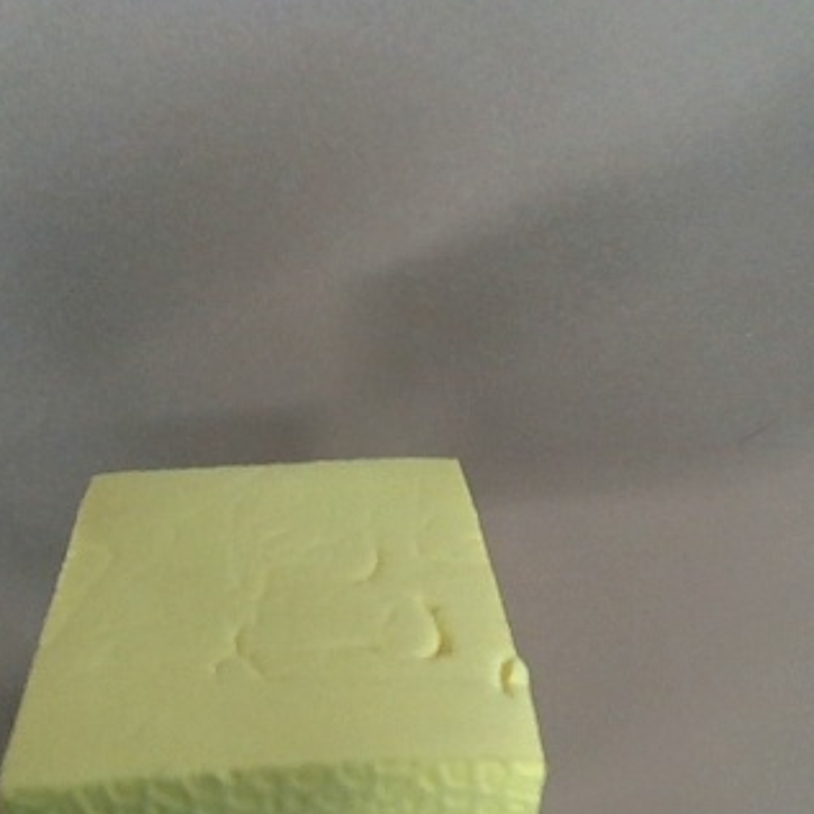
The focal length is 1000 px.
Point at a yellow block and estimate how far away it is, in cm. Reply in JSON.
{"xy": [270, 789], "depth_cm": 10.9}
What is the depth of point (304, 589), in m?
0.13
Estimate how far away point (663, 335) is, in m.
0.22
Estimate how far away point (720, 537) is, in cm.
24.4
